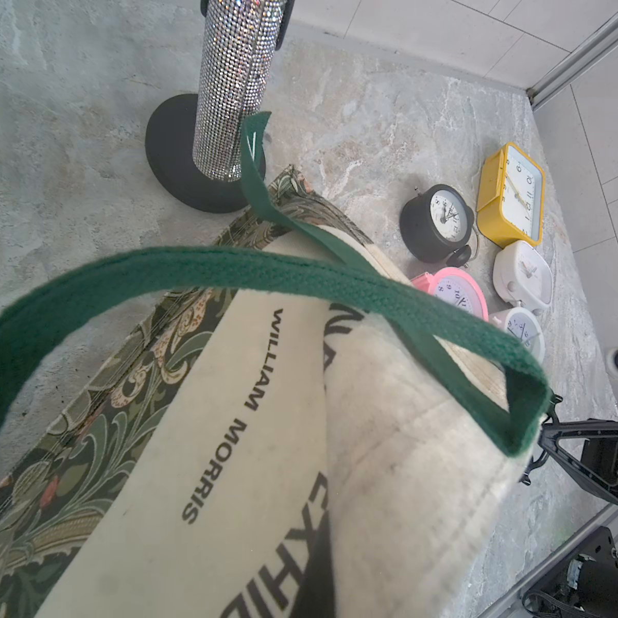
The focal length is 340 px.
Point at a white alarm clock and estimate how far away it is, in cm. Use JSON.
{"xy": [520, 275], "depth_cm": 51.3}
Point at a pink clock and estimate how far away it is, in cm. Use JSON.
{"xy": [448, 284], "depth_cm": 45.4}
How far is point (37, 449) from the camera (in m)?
0.245
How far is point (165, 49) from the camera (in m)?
0.348
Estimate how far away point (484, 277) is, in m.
0.525
